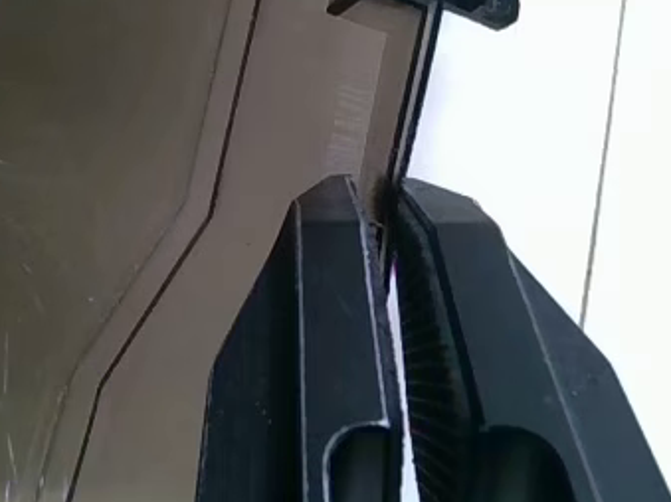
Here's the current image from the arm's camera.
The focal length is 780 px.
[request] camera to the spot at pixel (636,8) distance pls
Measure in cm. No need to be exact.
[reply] 24cm
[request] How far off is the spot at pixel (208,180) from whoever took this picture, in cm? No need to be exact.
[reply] 12cm
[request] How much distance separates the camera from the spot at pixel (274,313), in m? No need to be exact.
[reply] 0.07m
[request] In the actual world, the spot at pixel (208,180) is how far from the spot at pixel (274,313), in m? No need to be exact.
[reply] 0.06m
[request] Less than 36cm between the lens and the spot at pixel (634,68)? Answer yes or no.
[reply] yes
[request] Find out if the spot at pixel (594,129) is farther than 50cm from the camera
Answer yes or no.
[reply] no
